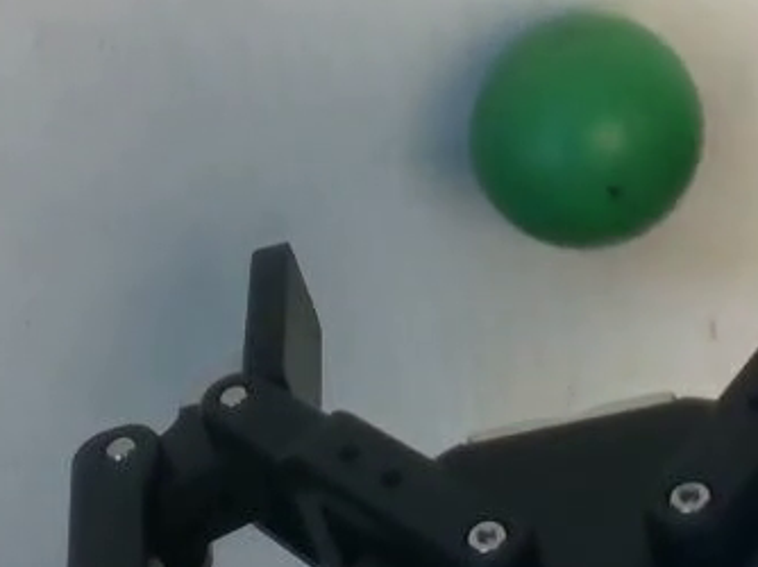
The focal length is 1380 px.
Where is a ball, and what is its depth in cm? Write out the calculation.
Pixel: (584, 128)
Edge pixels: (585, 10), (585, 246)
Apparent size = 246 - 10 = 236 px
Actual size ≈ 4.3 cm
Depth = focal length × actual size / apparent size = 1380 × 4.3 / 236 = 25.1 cm
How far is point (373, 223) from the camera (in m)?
0.305
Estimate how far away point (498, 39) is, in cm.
27.6
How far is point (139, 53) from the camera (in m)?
0.280
